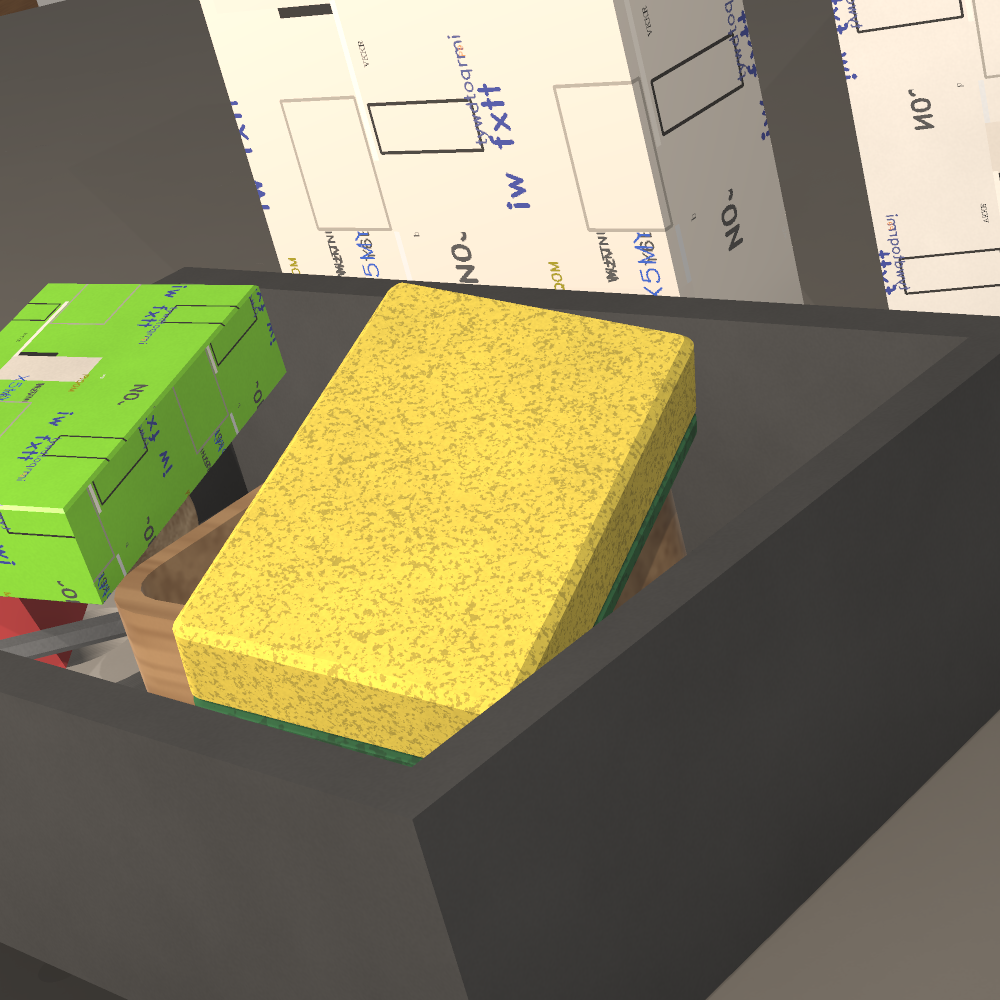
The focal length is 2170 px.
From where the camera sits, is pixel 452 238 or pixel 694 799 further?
pixel 452 238

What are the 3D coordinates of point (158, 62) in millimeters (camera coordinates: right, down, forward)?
(-224, -287, 1428)

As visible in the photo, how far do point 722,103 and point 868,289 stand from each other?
121mm

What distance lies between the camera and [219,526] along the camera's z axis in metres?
0.54

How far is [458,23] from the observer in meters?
0.63

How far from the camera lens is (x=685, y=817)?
0.40 meters

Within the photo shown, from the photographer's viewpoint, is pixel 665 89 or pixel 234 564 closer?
pixel 234 564

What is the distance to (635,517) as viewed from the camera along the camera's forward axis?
45.3cm

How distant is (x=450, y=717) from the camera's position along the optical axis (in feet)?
1.33

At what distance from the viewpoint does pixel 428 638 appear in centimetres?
41.4

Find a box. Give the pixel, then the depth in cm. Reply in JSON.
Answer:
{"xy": [117, 422], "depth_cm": 52.6}

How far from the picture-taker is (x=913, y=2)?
1.849 feet

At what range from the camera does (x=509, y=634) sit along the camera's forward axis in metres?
0.41

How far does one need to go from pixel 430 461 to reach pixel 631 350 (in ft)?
0.17

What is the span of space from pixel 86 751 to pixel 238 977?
0.171 ft

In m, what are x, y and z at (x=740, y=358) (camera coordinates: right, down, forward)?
(0.057, -0.034, 0.517)

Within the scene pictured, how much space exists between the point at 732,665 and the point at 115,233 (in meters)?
0.70

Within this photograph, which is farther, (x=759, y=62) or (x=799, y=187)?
(x=759, y=62)
